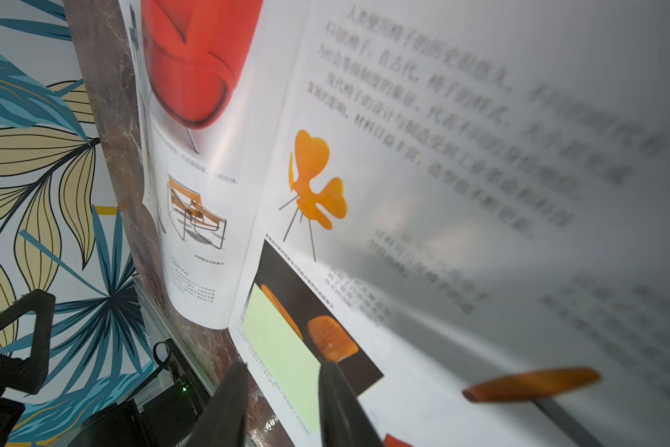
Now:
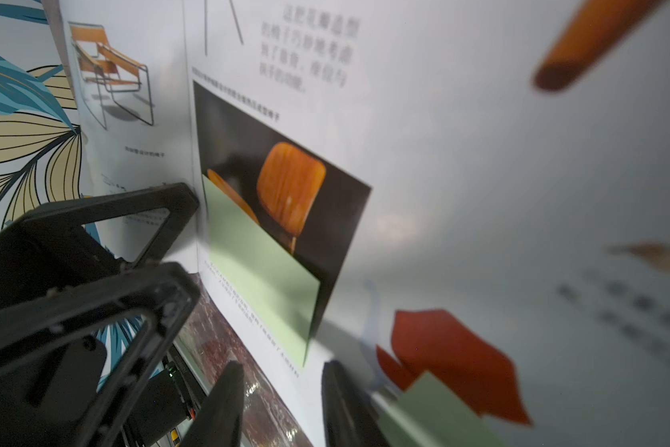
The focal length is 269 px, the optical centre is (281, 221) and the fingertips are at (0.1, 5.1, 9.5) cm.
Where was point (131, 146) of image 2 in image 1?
[200, 255]
